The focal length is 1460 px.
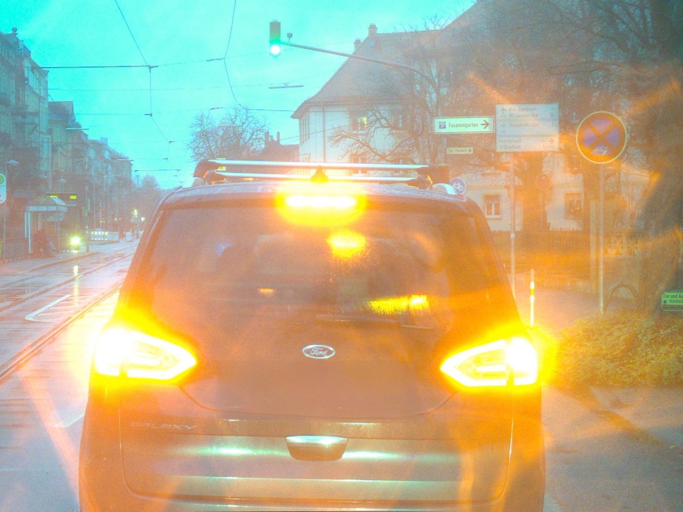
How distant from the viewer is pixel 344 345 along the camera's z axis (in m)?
5.18

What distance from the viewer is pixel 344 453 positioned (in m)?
5.10

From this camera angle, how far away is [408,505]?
16.8 ft

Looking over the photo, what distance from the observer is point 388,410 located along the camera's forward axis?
5.14 meters

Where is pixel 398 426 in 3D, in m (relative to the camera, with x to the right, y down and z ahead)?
(0.20, 0.60, 5.17)

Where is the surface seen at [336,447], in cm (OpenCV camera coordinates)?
(-2, 67, 516)

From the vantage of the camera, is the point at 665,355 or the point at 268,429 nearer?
the point at 268,429

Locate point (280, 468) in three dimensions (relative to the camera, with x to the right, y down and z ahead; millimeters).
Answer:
(-214, 739, 5126)

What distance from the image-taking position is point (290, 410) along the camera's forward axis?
5.14 m

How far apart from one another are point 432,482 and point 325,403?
1.53ft

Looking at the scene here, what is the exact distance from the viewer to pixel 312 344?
5175 mm

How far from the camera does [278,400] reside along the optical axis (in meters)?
5.14

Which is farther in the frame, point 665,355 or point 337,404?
point 665,355

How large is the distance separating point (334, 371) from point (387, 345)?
21cm

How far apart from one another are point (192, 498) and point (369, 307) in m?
0.92

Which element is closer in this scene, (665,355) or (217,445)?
(217,445)

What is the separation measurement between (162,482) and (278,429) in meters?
0.46

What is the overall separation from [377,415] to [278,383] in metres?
0.37

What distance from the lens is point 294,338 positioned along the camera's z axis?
17.1 feet

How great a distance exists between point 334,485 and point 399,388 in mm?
408

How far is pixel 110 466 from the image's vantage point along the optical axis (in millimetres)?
5223
